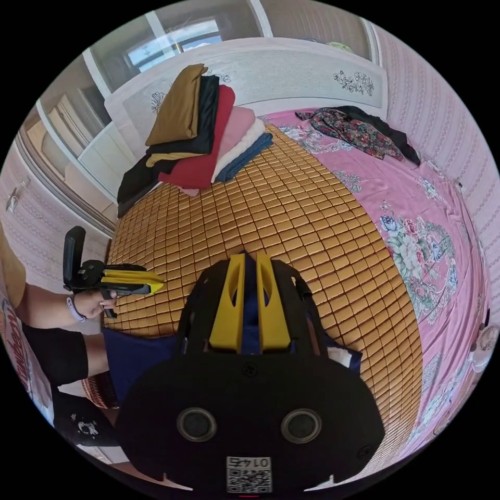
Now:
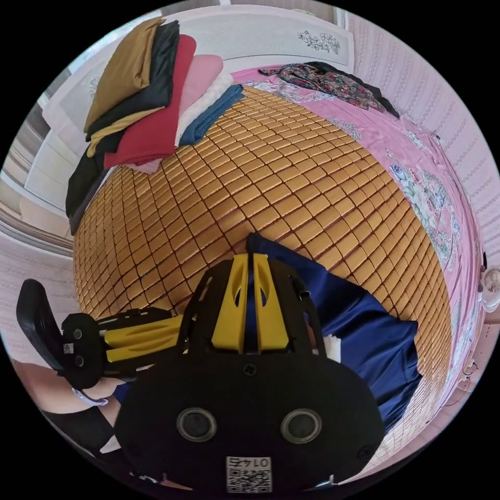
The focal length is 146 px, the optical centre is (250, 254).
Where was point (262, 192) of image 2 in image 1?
[257, 229]
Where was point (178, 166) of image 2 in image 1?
[211, 196]
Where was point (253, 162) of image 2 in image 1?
[259, 206]
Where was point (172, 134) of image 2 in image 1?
[210, 174]
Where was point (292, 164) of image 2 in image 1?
[285, 211]
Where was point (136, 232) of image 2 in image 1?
[172, 234]
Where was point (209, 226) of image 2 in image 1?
[218, 244]
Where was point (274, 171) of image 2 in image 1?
[270, 215]
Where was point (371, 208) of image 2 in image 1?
[339, 252]
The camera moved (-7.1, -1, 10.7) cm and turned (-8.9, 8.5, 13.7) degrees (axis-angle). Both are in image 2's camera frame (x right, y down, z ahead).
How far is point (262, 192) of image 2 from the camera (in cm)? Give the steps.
Same point in image 1: (257, 229)
Lens distortion: small
Corrected for the turn = (257, 229) rotated by (8.9, -8.5, -13.7) degrees = (226, 206)
Parallax in x = 226 - 262 = -36 px
Pixels from centre = 226 - 250 = -24 px
Depth = (focal length * move right - pixels from centre * move ahead) / parallax = (146 * (-7.1) - (-24) * 10.7) / (-36) = (-1036.6 - (-256.8)) / (-36) = -779.8 / (-36) = 21.7 cm
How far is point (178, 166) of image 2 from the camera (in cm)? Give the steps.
Same point in image 1: (211, 196)
Lens distortion: too large to triangulate
Estimated depth ≈ 24.6 cm
